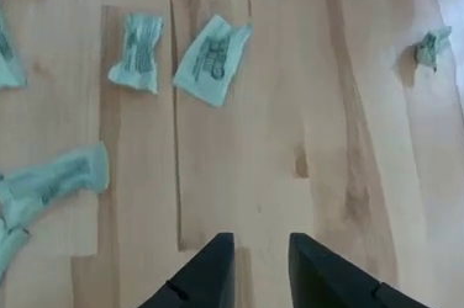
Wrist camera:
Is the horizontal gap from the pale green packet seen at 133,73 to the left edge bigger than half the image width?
No
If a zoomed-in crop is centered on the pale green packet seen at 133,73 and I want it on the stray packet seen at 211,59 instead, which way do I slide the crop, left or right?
Right
